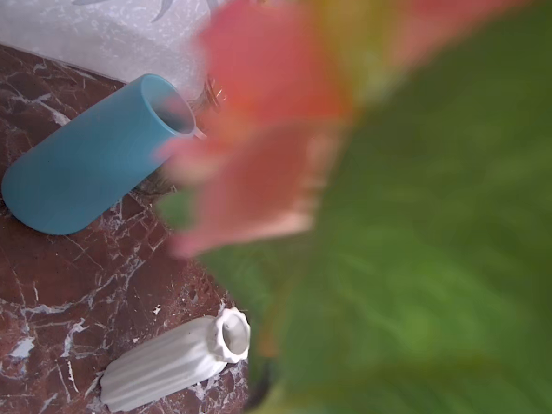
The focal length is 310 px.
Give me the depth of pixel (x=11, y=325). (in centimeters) 36.1 cm.
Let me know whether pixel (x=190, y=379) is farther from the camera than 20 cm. Yes.
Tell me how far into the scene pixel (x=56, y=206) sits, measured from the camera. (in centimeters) 38.5 cm.
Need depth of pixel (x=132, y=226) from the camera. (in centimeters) 52.5 cm.
